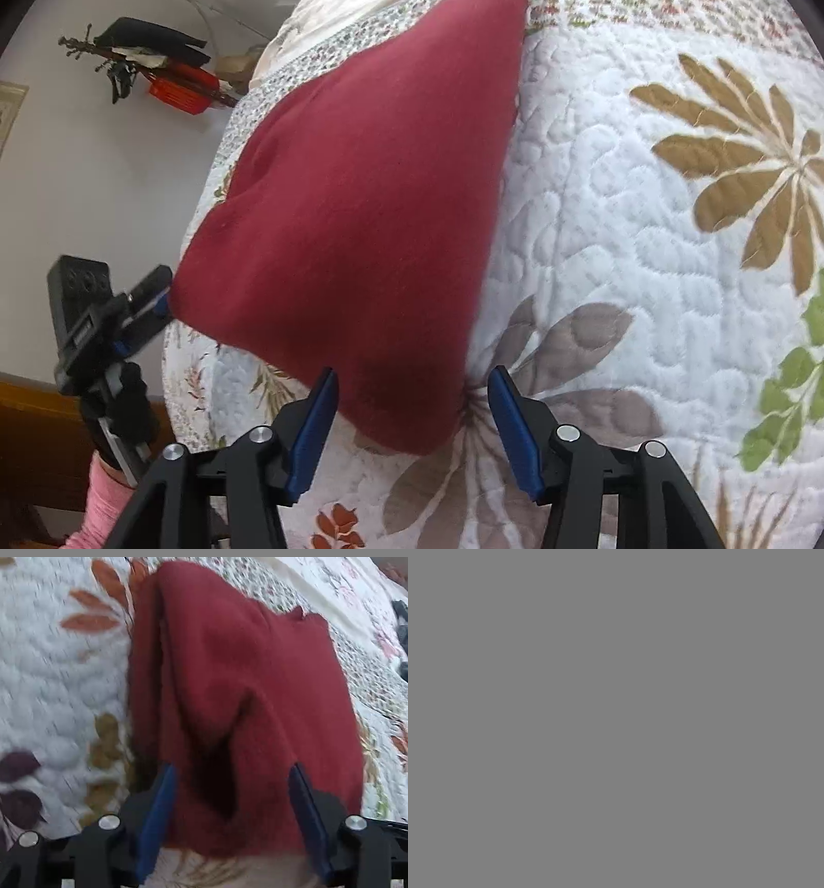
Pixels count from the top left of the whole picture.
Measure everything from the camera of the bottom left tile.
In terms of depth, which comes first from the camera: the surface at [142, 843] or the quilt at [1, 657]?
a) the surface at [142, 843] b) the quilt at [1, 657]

a

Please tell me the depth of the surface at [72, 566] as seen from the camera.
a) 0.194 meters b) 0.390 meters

a

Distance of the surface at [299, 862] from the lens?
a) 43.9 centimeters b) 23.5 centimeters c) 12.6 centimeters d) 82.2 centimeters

b

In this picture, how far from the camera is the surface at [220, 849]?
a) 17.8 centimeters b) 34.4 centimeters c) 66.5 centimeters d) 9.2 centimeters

a

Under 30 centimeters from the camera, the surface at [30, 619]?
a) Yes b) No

a

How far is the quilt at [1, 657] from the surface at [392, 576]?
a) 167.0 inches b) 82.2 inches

b

